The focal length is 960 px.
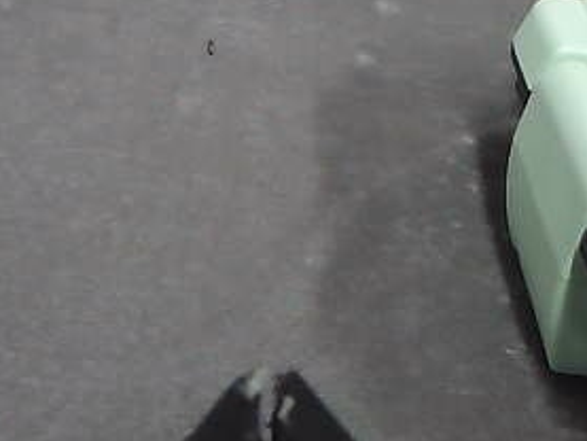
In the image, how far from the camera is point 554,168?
0.305m

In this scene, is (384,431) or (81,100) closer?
(384,431)

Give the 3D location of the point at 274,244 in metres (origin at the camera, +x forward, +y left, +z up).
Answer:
(0.341, 0.007, -0.009)

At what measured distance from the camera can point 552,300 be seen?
0.985ft

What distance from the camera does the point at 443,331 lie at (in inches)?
12.44

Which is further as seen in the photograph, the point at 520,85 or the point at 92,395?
the point at 520,85

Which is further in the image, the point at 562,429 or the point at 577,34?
the point at 577,34

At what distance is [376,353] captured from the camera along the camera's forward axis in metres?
0.303

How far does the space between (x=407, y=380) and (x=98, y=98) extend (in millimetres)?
189

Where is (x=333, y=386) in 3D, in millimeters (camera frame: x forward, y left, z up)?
(289, -12, -49)

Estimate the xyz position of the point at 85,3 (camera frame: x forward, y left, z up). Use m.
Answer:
(0.478, 0.105, 0.109)

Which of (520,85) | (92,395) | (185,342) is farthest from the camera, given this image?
(520,85)

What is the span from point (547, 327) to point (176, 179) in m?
0.146

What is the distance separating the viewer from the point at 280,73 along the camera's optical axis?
1.468 feet

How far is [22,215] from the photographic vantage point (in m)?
0.333

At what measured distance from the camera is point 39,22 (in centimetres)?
45.3

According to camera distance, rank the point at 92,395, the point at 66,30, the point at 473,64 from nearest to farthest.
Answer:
1. the point at 92,395
2. the point at 66,30
3. the point at 473,64

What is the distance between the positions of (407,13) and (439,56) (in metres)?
0.050

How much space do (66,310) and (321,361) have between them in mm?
80

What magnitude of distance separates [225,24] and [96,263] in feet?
0.665

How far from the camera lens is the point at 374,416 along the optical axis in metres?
0.282

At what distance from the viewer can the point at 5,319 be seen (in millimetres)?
291

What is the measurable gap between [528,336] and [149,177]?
14.9 cm
